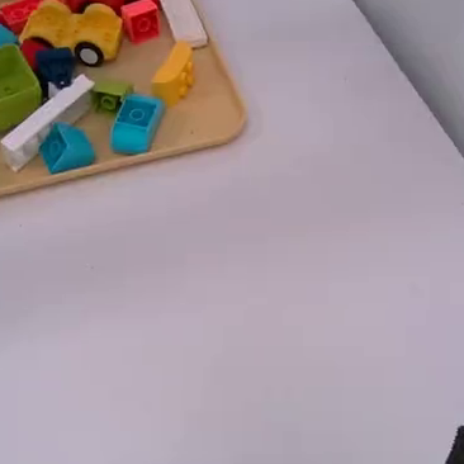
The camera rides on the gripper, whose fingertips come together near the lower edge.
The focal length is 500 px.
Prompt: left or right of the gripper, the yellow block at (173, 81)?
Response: Left.

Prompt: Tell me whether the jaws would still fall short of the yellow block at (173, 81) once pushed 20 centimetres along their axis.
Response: Yes.

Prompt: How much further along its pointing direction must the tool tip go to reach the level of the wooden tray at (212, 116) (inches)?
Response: ~16.4 inches.

